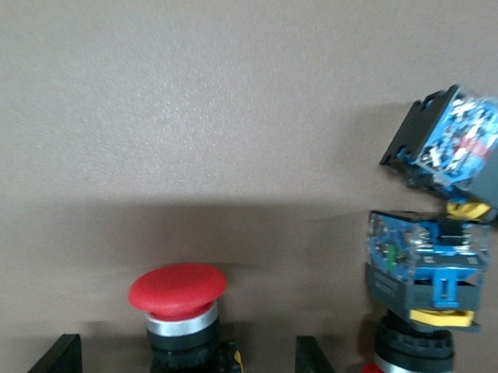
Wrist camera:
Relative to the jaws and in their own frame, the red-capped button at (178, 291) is 0 centimeters to the left, 3 centimeters up and 3 centimeters back.
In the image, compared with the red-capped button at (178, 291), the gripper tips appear lower.
